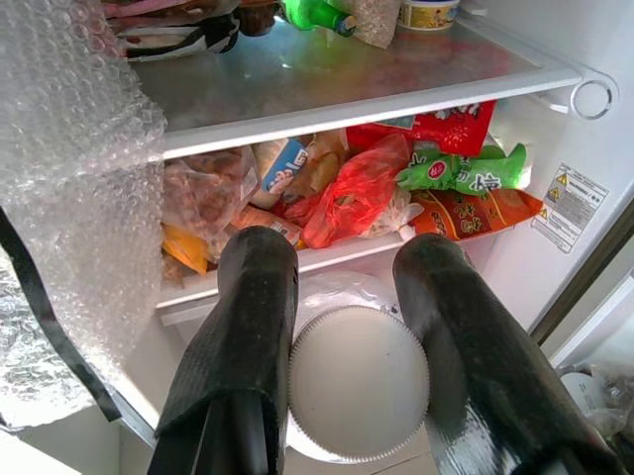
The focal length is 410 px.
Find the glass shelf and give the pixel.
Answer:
(347, 83)

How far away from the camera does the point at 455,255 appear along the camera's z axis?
89mm

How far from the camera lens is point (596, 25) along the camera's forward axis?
451 mm

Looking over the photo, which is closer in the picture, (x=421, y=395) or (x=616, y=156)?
(x=421, y=395)

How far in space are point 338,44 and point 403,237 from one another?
288 millimetres

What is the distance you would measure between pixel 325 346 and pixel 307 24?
23.15 inches

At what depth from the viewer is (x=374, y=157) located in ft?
1.73

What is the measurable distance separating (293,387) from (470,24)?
66.9cm

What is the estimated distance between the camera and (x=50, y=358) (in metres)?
0.28

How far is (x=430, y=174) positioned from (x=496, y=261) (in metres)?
0.27

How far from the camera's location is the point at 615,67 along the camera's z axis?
447mm

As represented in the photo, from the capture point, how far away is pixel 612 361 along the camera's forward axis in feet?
1.88

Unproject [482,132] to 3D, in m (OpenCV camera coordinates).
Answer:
(0.206, -0.134, 0.521)

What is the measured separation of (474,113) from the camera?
0.53 metres

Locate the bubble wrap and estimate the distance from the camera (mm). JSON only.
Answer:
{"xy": [80, 189], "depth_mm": 256}

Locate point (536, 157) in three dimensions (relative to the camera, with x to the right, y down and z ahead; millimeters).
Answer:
(302, -111, 573)

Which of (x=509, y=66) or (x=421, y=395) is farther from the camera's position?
(x=509, y=66)

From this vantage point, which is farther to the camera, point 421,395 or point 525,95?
point 525,95

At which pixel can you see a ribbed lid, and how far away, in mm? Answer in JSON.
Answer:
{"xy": [359, 382], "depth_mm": 74}

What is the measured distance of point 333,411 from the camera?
72mm
